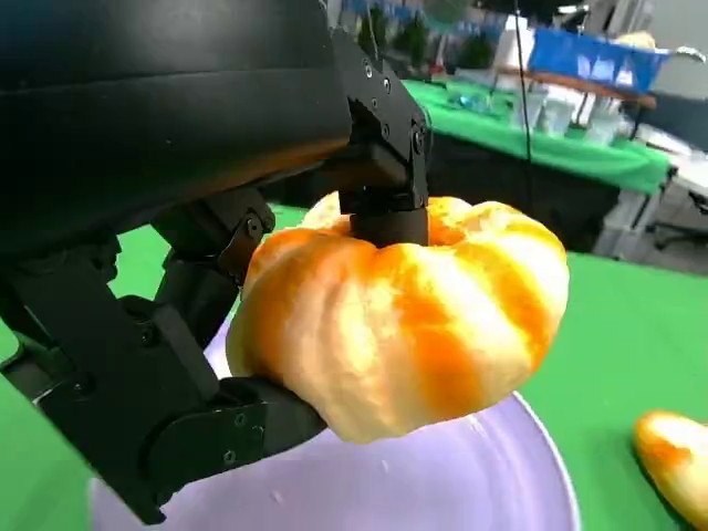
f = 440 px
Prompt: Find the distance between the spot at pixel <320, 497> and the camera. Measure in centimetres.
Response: Approx. 18 cm

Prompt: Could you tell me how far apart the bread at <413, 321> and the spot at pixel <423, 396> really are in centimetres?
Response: Approx. 2 cm

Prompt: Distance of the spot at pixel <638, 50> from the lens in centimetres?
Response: Approx. 77 cm

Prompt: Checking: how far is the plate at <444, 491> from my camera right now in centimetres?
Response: Approx. 19 cm

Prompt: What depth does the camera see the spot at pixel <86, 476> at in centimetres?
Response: Approx. 17 cm

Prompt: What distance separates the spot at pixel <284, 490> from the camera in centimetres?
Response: Approx. 18 cm

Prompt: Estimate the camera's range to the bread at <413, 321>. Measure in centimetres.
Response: Approx. 10 cm

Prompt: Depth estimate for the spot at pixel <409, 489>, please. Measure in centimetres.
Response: Approx. 19 cm

